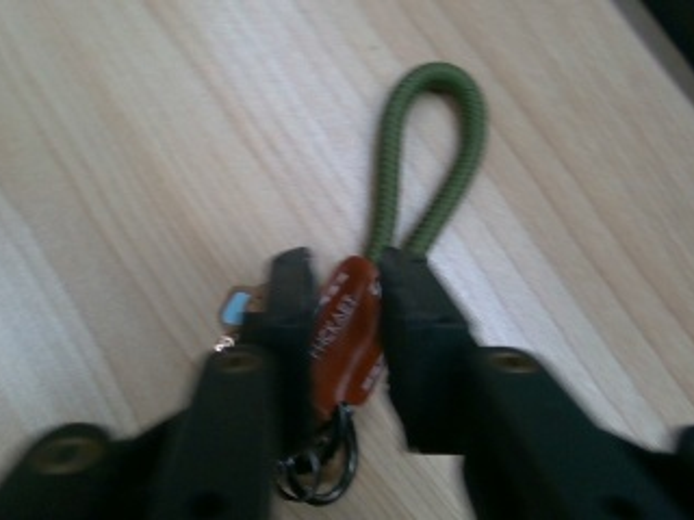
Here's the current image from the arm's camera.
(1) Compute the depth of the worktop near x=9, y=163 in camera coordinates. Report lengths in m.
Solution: Close to 0.130 m.
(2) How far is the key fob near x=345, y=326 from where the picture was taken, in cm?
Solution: Roughly 9.6 cm from the viewpoint.
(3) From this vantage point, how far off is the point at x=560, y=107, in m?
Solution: It's about 0.148 m away.
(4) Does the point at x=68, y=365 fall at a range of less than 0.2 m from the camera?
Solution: yep
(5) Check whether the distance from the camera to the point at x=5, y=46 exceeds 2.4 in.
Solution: yep
